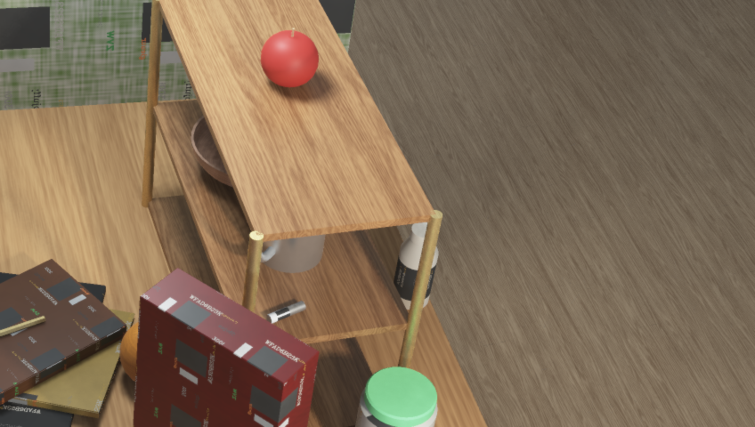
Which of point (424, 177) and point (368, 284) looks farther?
point (424, 177)

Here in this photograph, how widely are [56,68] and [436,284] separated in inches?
42.37

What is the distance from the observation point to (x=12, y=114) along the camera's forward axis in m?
2.08

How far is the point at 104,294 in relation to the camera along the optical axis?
1832 millimetres

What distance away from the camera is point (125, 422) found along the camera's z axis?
66.39 inches

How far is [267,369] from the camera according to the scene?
1.39m

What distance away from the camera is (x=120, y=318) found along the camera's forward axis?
70.15 inches

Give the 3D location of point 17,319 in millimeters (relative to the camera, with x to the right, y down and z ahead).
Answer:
(-409, 121, 1731)

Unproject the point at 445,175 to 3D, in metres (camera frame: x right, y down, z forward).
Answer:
(0.143, -0.079, 3.194)

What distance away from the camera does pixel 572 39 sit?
3.68 meters

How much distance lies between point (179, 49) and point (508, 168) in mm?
1624

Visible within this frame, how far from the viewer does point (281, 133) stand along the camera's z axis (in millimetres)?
1607

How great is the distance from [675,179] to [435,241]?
6.034ft

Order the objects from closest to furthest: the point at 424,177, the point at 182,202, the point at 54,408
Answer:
the point at 54,408, the point at 182,202, the point at 424,177

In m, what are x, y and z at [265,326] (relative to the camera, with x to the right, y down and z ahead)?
(-0.105, 0.107, 1.435)

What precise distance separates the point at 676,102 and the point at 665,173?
286 mm

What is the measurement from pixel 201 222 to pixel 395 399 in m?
0.31

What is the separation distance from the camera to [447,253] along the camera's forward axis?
3.00m

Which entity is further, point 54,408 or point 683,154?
point 683,154

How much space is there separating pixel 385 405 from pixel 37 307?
1.442ft

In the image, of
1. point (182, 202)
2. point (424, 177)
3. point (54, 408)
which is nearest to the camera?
point (54, 408)

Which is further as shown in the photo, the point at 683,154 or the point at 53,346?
the point at 683,154

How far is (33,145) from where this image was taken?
6.678 ft
